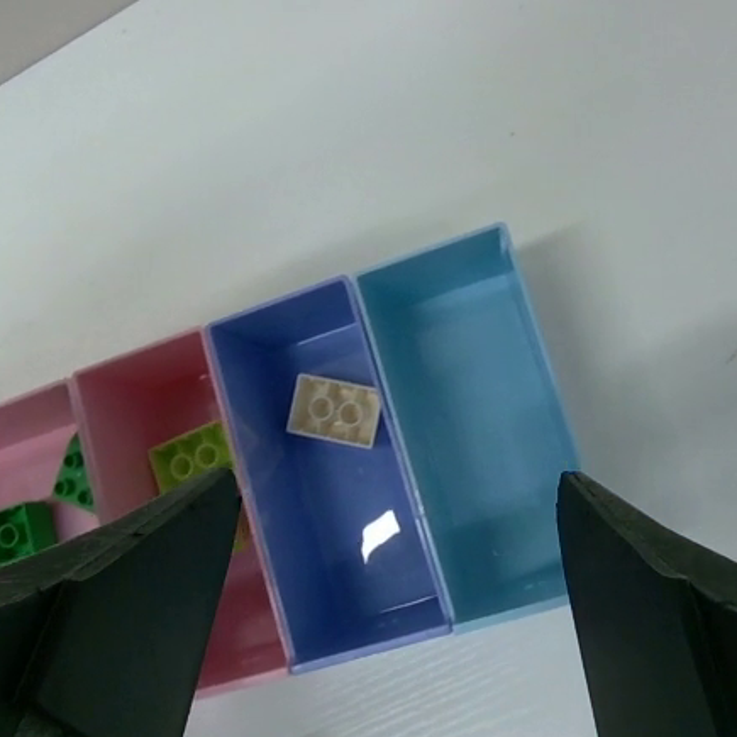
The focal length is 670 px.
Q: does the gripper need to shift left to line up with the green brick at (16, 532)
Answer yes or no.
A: Yes.
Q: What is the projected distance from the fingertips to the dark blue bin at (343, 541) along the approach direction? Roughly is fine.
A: About 9 centimeters.
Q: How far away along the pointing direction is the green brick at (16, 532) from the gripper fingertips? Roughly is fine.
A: Looks like 10 centimeters.
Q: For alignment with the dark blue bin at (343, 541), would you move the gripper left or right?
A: Should be left.
